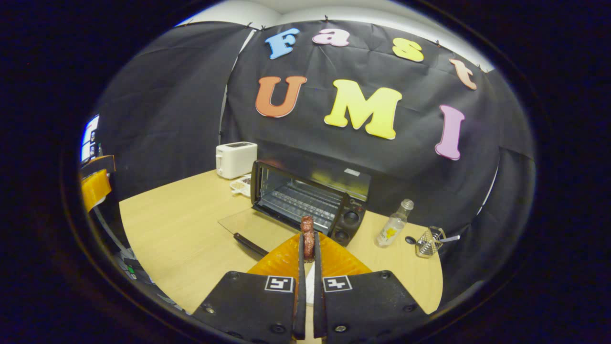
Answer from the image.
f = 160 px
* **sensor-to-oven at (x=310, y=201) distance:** 55.8 cm
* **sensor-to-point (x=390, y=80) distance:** 55.8 cm
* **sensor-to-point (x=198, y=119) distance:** 77.2 cm
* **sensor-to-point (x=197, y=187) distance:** 56.3 cm
